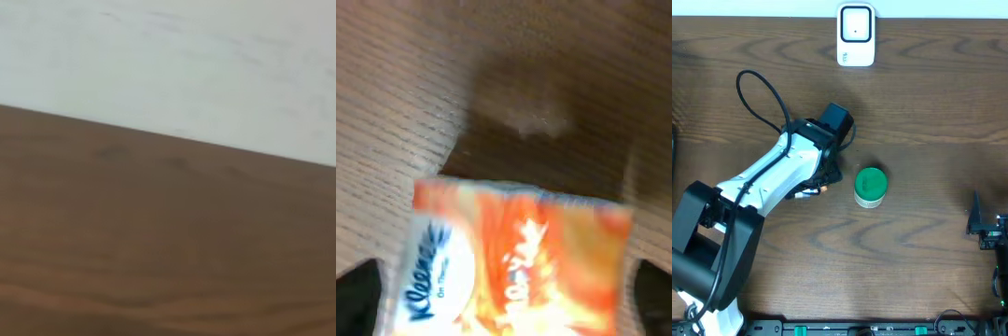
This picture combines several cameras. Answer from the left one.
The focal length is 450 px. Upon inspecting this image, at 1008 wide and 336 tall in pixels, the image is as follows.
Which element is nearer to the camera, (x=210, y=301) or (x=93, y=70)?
(x=210, y=301)

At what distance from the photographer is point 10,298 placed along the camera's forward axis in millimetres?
296

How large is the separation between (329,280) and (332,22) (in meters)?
0.326

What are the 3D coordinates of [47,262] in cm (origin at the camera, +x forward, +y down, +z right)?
(33.7, 7.4, -9.4)

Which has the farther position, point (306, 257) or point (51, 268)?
point (306, 257)

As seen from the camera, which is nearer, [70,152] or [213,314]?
[213,314]

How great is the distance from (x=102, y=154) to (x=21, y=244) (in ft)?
0.631

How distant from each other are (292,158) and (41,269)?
41.1 centimetres

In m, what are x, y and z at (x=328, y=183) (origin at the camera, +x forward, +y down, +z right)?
(0.584, 0.020, 0.205)

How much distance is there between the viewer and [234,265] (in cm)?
38.6

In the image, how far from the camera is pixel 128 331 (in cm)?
29.5

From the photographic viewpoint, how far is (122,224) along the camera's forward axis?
0.405m

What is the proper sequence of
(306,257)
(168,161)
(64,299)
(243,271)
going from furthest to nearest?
(168,161) → (306,257) → (243,271) → (64,299)

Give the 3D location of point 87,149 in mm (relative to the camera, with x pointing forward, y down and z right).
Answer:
(518, -20, -96)

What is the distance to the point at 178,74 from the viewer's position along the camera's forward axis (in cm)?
57.8

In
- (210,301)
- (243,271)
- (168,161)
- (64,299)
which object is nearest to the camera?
(64,299)

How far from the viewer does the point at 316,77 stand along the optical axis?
588 mm

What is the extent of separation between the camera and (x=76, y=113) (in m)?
0.593

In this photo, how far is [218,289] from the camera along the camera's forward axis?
0.354 m

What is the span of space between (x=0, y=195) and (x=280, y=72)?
14.85 inches

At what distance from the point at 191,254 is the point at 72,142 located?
226 millimetres

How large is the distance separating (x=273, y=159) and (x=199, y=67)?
0.517ft

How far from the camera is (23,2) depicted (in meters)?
0.533
